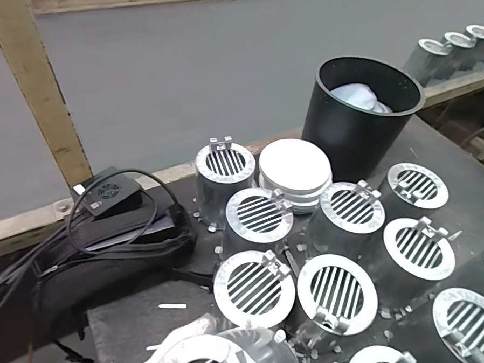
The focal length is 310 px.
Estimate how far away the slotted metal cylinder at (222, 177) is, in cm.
48.7
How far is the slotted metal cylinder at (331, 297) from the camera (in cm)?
38.0
